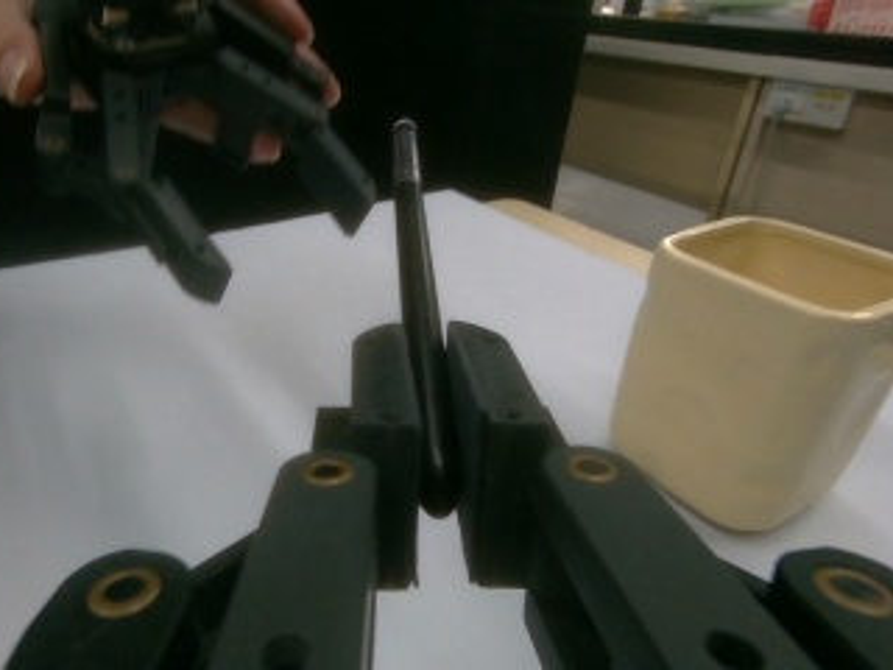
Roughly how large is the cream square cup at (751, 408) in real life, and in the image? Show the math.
True size: about 13.4 cm
Edges: (714, 520), (810, 231)
Apparent size = sqrt((810 - 714)^2 + (520 - 231)^2) = 305 px
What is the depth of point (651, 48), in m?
1.326
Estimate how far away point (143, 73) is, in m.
0.217
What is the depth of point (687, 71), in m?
1.314
